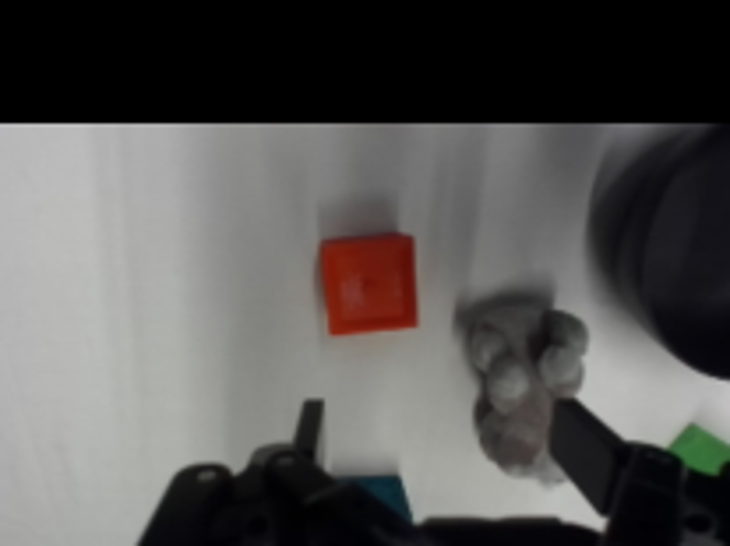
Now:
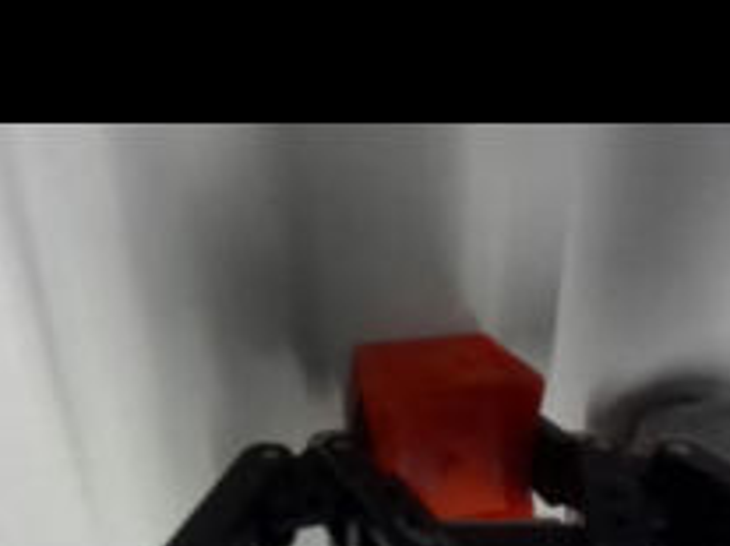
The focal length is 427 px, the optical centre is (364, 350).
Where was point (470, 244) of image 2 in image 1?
[392, 193]
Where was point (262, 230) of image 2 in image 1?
[275, 170]
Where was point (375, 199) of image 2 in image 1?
[340, 160]
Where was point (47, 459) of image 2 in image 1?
[131, 292]
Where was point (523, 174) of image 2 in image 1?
[423, 157]
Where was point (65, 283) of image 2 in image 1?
[160, 186]
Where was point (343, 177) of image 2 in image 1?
[323, 146]
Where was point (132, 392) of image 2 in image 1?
[188, 257]
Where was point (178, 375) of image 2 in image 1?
[216, 249]
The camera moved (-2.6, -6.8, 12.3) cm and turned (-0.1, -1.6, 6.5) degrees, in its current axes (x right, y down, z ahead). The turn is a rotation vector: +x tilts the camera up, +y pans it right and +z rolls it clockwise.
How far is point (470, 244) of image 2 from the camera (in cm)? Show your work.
In image 1: (392, 193)
Lens distortion: small
Without the rotation = (392, 193) rotated by (0.1, 1.6, -6.5) degrees = (386, 189)
Parallax in x = 386 - 470 = -84 px
Pixels from centre = 386 - 364 = 22 px
Depth = (focal length * move right - pixels from centre * move ahead) / parallax = (427 * (-2.6) - 22 * 12.3) / (-84) = (-1110.2 - 270.6) / (-84) = -1380.8 / (-84) = 16.4 cm
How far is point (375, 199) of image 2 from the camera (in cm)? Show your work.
In image 1: (340, 160)
Lens distortion: small
Without the rotation = (340, 160) rotated by (0.1, 1.6, -6.5) degrees = (331, 163)
Parallax in x = 331 - 375 = -44 px
Pixels from centre = 331 - 364 = -33 px
Depth = (focal length * move right - pixels from centre * move ahead) / parallax = (427 * (-2.6) - (-33) * 12.3) / (-44) = (-1110.2 - (-405.9)) / (-44) = -704.3 / (-44) = 16.0 cm
